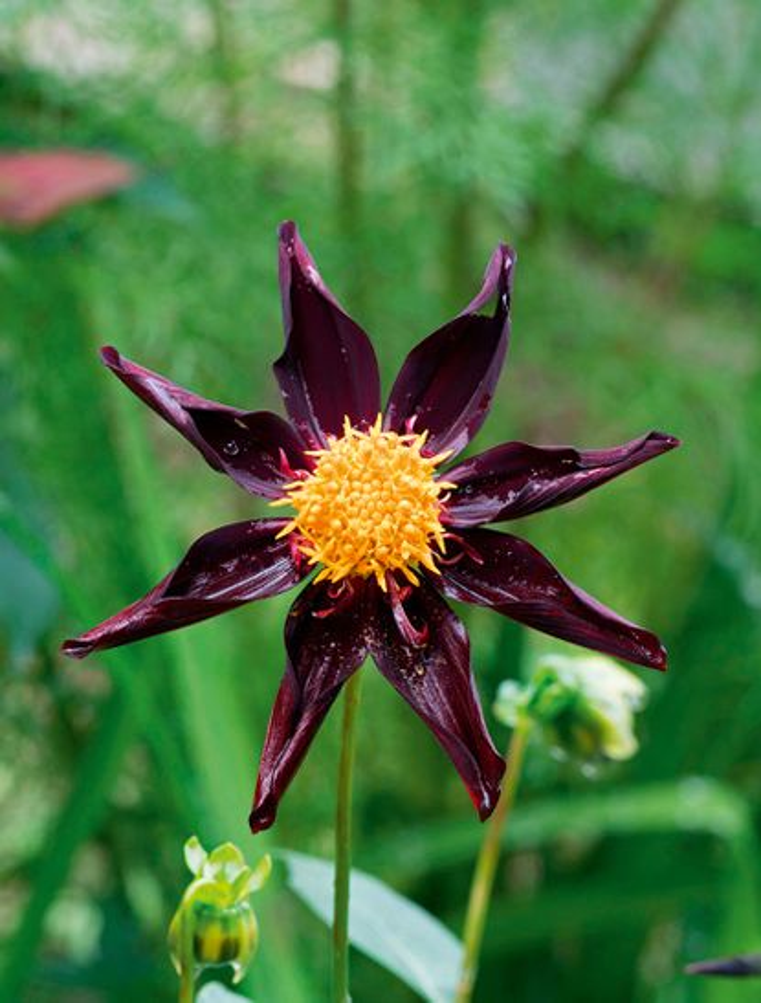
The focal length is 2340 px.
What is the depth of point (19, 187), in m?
0.56
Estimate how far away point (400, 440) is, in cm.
35.6
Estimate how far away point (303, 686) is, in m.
0.32
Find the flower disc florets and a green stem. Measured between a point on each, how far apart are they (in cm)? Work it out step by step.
Flower disc florets: pixel (369, 507), depth ≈ 34.6 cm
Green stem: pixel (490, 864), depth ≈ 37.7 cm
Gap across the image ≈ 6.1 cm
Depth gap = 37.7 − 34.6 = 3.1 cm
Straight-line distance = √(gap across the image² + depth gap²) = √(6.1² + 3.1²) = 6.8 cm
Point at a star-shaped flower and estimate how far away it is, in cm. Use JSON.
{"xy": [378, 521], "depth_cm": 34.4}
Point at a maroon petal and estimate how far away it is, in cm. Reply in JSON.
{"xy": [308, 684], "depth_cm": 32.2}
